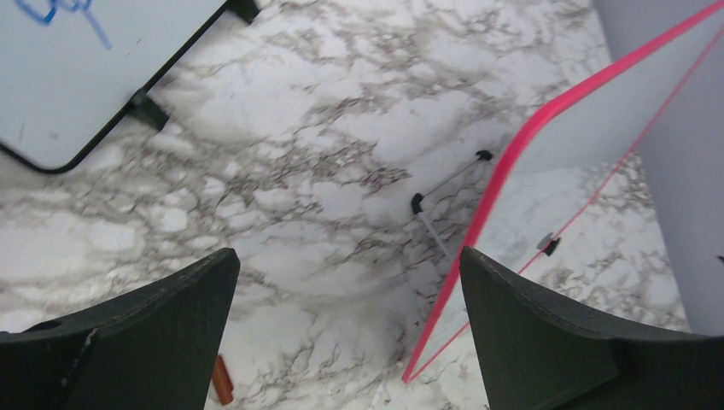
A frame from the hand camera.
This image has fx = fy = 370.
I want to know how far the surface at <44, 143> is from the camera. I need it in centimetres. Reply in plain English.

In this image, the depth of the surface at <44, 143> is roughly 24.6 cm.

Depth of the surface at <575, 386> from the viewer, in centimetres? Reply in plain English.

From where the picture was taken, the surface at <575, 386> is about 6.8 cm away.

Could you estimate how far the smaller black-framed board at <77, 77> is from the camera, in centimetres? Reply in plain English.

The distance from the camera to the smaller black-framed board at <77, 77> is 25.1 cm.

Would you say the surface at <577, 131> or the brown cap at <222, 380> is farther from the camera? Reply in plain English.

Of the two, the surface at <577, 131> and the brown cap at <222, 380>, the farther is the brown cap at <222, 380>.

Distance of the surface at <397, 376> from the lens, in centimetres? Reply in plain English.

The surface at <397, 376> is at a depth of 38.1 cm.

